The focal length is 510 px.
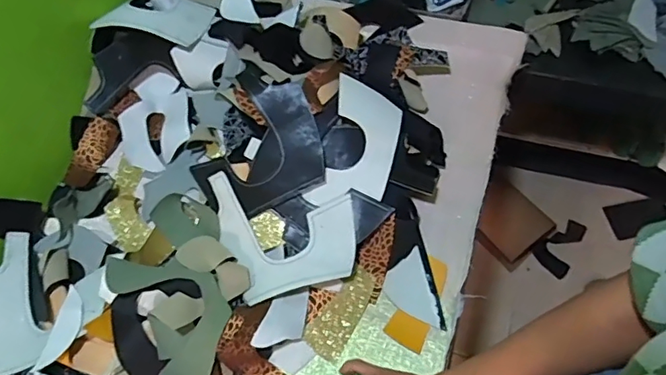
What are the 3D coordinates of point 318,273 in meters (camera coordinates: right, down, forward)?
(-0.018, 0.107, 0.634)

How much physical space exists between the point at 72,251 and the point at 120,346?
17.9 centimetres

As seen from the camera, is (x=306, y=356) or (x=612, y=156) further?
(x=612, y=156)

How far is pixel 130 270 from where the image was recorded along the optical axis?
0.624 m

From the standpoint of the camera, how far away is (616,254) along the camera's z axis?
1.421 m

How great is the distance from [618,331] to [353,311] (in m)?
0.327

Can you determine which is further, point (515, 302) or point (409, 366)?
point (515, 302)

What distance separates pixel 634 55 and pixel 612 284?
27.32 inches

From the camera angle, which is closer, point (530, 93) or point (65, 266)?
point (65, 266)

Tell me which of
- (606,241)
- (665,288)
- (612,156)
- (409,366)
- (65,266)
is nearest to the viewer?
(665,288)

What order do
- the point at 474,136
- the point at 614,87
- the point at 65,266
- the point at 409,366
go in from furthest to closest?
1. the point at 614,87
2. the point at 474,136
3. the point at 65,266
4. the point at 409,366

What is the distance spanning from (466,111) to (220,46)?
38.5 cm

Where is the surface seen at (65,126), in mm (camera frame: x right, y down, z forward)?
(-391, -89, 744)

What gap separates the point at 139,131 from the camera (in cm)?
77.2

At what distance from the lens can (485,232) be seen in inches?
57.08

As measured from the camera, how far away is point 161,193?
2.443 feet

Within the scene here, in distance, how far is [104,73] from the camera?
76.5 centimetres

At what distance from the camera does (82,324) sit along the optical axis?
2.044ft

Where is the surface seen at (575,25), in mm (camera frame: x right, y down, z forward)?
(459, -307, 965)

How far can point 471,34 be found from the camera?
2.705 ft

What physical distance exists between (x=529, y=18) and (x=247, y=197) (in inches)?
26.68

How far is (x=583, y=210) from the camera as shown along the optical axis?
1.471 m

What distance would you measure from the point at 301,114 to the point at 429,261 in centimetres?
25.5
